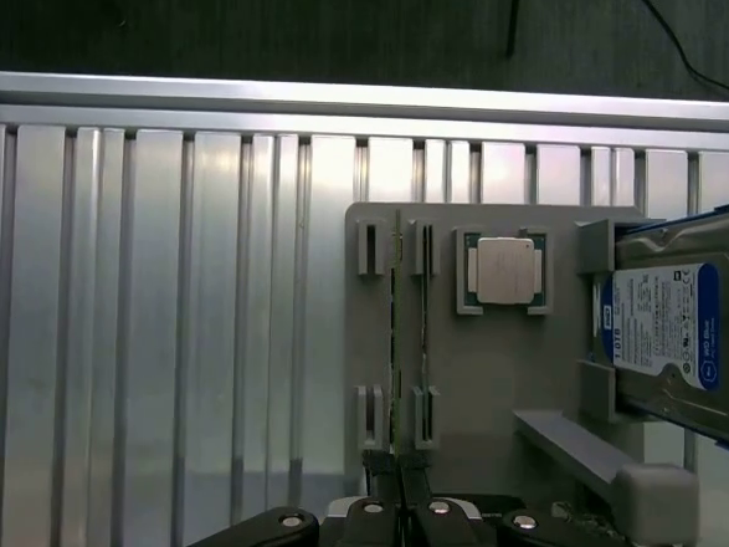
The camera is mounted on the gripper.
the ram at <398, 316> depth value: 32.6 cm
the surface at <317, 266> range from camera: 33.5 cm
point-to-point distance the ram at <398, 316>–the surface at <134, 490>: 21.3 cm
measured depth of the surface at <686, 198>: 34.6 cm
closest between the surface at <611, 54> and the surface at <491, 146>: The surface at <491, 146>
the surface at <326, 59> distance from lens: 121.1 cm
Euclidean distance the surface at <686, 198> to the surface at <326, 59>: 103.8 cm
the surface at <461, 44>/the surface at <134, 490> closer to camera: The surface at <134, 490>
